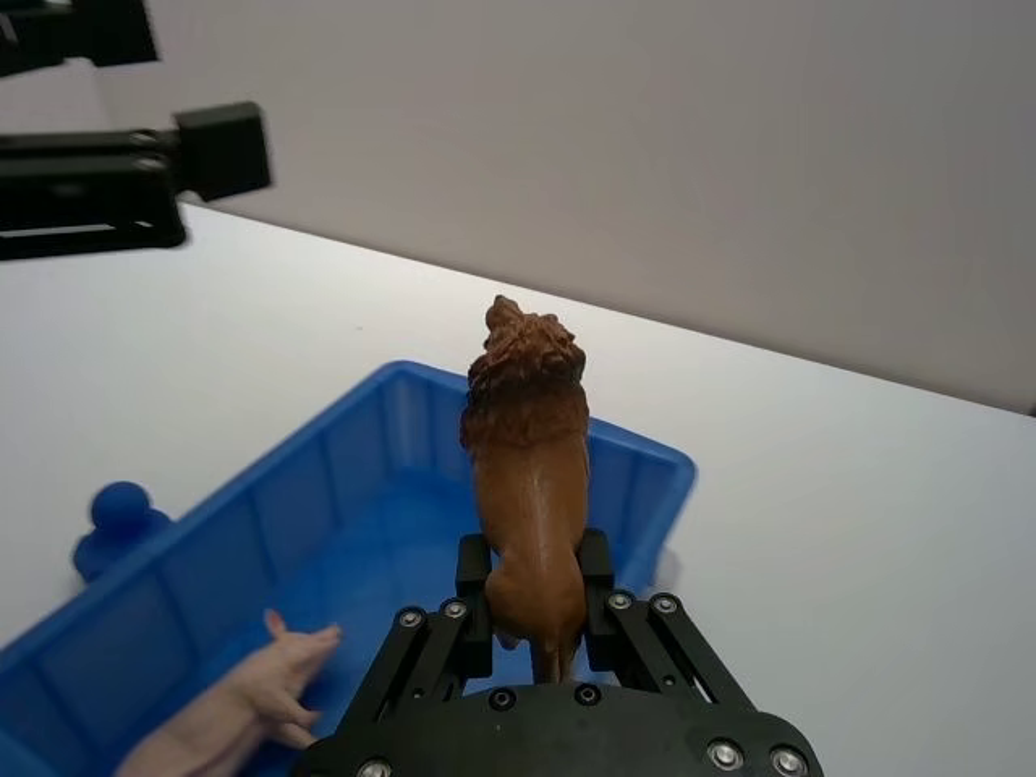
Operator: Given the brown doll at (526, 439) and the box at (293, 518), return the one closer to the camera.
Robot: brown doll
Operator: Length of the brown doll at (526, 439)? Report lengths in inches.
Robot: 3
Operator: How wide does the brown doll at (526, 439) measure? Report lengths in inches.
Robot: 1
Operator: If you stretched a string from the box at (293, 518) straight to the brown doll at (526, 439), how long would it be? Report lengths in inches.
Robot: 7
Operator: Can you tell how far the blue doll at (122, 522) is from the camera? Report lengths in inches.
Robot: 12
